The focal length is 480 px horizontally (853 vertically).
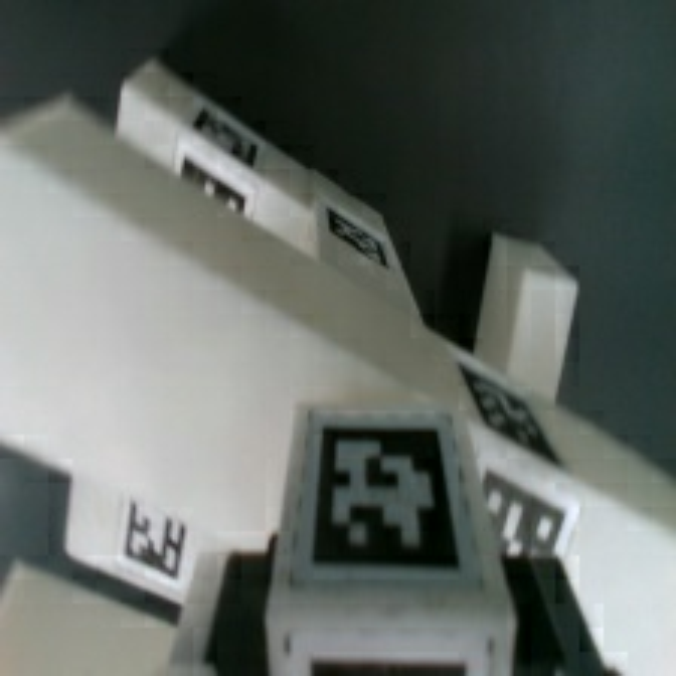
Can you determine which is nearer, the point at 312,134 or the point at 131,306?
the point at 131,306

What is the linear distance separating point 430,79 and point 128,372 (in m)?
0.128

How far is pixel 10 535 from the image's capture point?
8.04 inches

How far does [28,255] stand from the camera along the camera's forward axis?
0.093m

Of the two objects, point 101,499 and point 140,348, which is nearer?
point 140,348

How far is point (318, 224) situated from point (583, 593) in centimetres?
9.3

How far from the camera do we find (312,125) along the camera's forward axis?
0.595 feet

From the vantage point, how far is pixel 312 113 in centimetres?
18.1

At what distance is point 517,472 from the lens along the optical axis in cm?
10.8

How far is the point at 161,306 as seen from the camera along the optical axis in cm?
9.7

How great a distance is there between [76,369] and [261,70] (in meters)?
0.101

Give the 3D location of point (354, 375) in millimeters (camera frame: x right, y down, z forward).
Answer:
(3, 5, 103)

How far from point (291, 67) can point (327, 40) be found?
0.048 ft

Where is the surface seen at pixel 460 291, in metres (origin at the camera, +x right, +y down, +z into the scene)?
(0.049, -0.010, 0.200)

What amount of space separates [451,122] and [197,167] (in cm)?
9.6

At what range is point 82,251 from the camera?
94 mm

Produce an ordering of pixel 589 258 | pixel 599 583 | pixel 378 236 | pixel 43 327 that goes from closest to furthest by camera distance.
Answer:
pixel 43 327
pixel 599 583
pixel 378 236
pixel 589 258

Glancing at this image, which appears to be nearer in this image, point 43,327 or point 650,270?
point 43,327

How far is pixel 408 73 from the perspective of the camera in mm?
181

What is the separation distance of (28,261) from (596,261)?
0.659ft

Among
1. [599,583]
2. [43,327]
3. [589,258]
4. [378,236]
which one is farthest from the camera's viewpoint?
[589,258]

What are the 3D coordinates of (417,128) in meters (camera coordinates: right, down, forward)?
(0.029, -0.045, 0.185)

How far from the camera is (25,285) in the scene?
94mm
